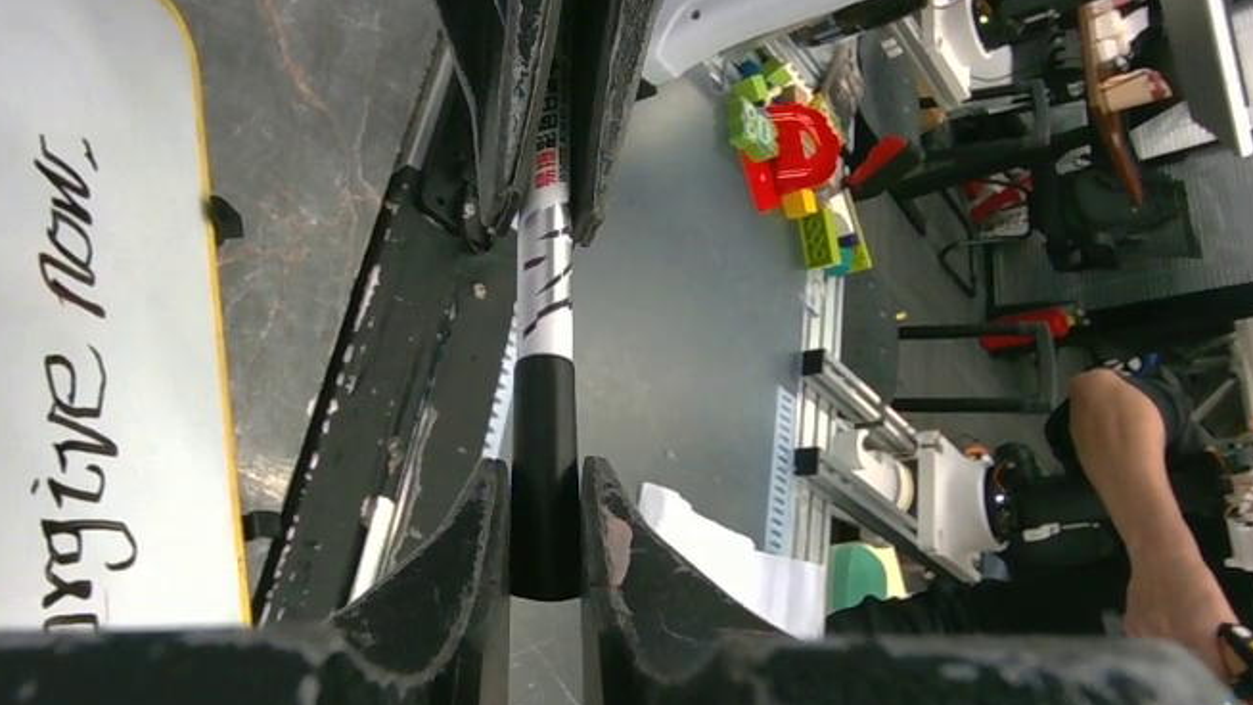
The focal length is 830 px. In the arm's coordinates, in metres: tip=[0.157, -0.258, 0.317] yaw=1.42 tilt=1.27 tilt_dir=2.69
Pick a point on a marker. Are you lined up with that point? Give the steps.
Marker: pixel (545, 343)
Spot straight below the gripper: (135, 533)
Offset right in the image ≈ -0.007 m (as if seen from straight overhead; perspective puts the point's pixel right of the landing spot)
Offset up in the image ≈ 0.020 m
Image right, in the arm's axes = (cos(yaw), sin(yaw)) = (cos(1.42), sin(1.42)) = (0.150, 0.989)
Image up, in the arm's axes = (-sin(yaw), cos(yaw)) = (-0.989, 0.150)
Move = offset right × image right + offset up × image up = -0.007 × (0.150, 0.989) + 0.020 × (-0.989, 0.150) = (-0.021, -0.004) m
Goal = tip + move = (0.157, -0.258) + (-0.021, -0.004) = (0.136, -0.262) m
Distance to move = √((-0.021)² + (-0.004)²) = 0.021 m
Lined up (within 0.02 m)? 0.021 ≥ 0.02, so no
